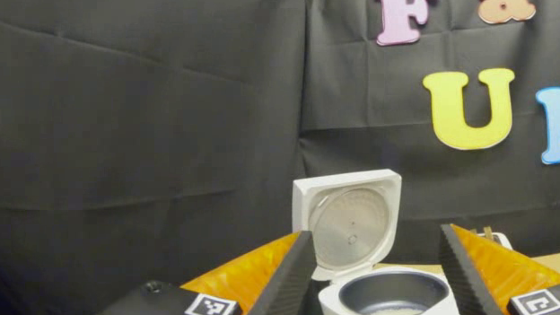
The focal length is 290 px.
The z-distance from the camera to point (288, 232) is 111.4 centimeters.
From the look of it, point (425, 208) is 92.4 centimeters from the camera.
Taking depth into account, point (479, 20) and point (494, 223) are 91.7 centimeters apart.
How much farther point (479, 20) is than point (541, 59) from the camera: 14.6 centimeters.
